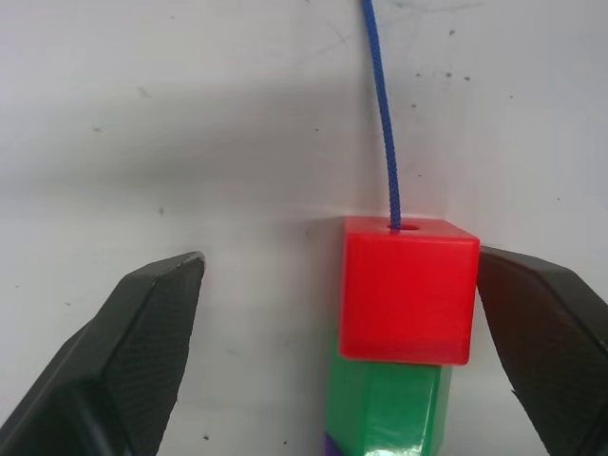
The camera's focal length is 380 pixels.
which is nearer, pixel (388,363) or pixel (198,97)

pixel (388,363)

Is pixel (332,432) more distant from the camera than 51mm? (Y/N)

Y

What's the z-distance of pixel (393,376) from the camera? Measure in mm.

approximately 85mm

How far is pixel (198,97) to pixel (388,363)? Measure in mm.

approximately 86mm

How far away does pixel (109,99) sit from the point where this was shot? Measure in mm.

approximately 108mm

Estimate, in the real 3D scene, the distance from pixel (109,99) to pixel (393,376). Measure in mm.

approximately 107mm

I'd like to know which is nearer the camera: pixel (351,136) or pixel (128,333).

pixel (128,333)

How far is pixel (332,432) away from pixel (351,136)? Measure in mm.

approximately 82mm

